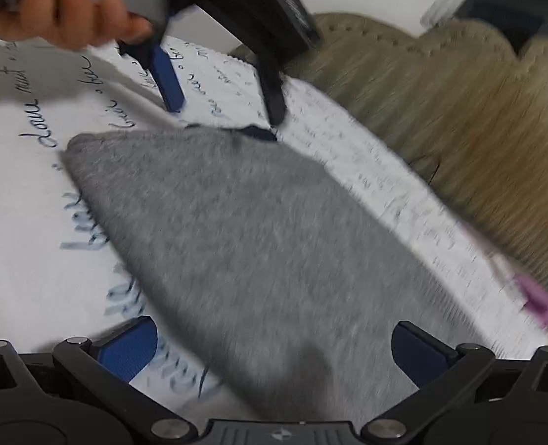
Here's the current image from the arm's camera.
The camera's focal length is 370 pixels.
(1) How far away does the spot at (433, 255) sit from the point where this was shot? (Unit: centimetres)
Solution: 46.9 centimetres
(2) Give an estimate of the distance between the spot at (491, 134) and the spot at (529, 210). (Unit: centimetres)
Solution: 47.9 centimetres
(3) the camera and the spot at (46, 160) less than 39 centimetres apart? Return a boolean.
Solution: True
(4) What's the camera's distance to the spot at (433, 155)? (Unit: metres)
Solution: 1.103 metres
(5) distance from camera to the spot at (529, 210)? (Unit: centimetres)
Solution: 128.8 centimetres
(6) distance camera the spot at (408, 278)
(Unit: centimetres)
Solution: 30.5 centimetres
